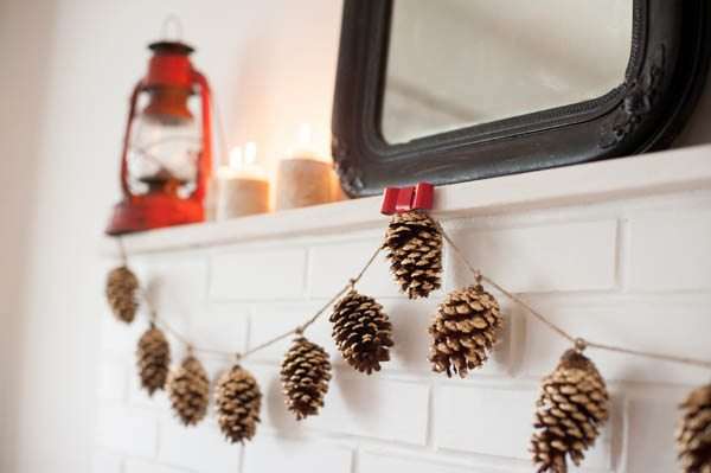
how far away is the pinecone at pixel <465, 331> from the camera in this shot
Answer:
Roughly 53.8 in
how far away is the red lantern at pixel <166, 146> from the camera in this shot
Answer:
Roughly 74.1 in
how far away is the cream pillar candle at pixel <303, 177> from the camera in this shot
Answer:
Roughly 64.2 in
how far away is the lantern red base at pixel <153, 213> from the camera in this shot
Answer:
Roughly 72.8 in
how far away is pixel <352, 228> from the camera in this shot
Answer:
Roughly 61.3 in
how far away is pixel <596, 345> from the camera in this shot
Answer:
Roughly 51.9 in
